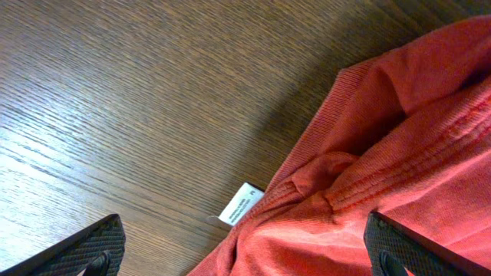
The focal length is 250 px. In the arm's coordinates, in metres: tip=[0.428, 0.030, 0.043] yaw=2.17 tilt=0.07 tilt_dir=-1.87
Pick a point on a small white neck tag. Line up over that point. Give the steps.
Small white neck tag: pixel (248, 195)
Going straight down, the gripper lands at: (248, 161)
Offset right in the picture ≈ -0.001 m
Offset up in the picture ≈ -0.024 m
Picture right, in the arm's axes = (cos(yaw), sin(yaw)) = (cos(2.17), sin(2.17)) = (-0.564, 0.826)
Picture up, in the arm's axes = (-sin(yaw), cos(yaw)) = (-0.826, -0.564)
Move = offset right × picture right + offset up × picture up = -0.001 × (-0.564, 0.826) + (-0.024) × (-0.826, -0.564) = (0.020, 0.013) m
Target = tip + move = (0.428, 0.030) + (0.020, 0.013) = (0.448, 0.043) m
Length of the move = √(0.020² + 0.013²) = 0.024 m
Lined up before the move (within 0.02 m)? 0.024 ≥ 0.02, so no
